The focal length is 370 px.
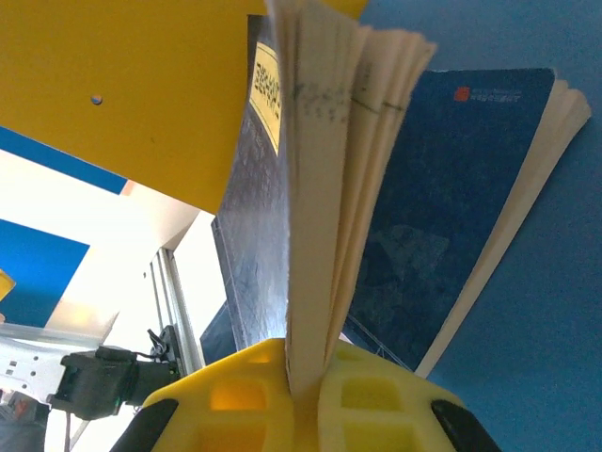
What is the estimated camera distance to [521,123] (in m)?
0.128

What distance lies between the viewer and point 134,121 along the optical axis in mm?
226

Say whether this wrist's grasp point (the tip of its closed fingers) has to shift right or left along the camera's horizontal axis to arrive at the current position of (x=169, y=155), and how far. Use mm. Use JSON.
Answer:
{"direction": "left", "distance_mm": 87}

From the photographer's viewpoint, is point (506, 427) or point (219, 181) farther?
point (219, 181)

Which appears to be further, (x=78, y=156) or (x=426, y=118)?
(x=78, y=156)

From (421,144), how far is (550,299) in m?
0.079

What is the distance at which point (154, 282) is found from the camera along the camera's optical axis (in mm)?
752

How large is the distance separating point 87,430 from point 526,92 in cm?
85.7

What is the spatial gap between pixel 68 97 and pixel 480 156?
8.39 inches

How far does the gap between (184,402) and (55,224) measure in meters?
0.749

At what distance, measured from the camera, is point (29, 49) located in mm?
188

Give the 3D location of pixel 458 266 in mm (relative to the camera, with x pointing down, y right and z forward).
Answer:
(15, 61, 140)

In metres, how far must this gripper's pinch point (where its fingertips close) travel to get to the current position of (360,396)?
0.024

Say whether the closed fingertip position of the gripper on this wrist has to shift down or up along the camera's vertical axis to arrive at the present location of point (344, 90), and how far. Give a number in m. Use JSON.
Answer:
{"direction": "up", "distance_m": 0.052}

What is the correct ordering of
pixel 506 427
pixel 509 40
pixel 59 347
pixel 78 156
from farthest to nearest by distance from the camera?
pixel 59 347 > pixel 78 156 > pixel 509 40 > pixel 506 427

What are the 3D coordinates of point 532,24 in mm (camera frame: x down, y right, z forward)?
(-89, 104, 163)

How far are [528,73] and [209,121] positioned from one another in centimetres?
18.6

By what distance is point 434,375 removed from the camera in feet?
0.482

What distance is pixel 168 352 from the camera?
0.586 meters

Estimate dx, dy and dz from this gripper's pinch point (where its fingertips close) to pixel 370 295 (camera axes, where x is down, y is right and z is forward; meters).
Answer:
(-0.002, 0.031, 0.074)

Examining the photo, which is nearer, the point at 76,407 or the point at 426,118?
the point at 426,118

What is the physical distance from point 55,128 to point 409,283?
0.683 feet

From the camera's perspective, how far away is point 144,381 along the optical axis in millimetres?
512

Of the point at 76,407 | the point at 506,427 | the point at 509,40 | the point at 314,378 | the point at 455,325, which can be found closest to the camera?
the point at 314,378

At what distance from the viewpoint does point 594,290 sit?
0.119 metres

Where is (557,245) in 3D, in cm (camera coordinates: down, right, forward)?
(0.7, 9.2, 13.1)

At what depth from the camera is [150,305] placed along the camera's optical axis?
2.392ft
